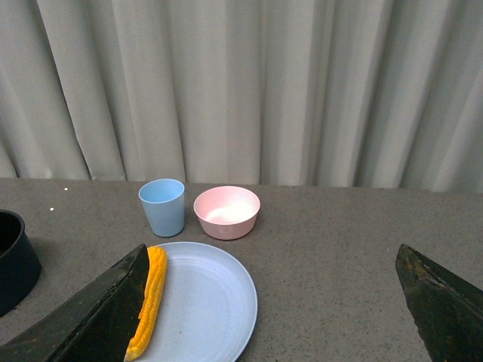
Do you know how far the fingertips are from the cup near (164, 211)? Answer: about 41.7 cm
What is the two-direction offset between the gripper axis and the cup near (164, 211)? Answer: left 13.6 cm; down 21.7 cm
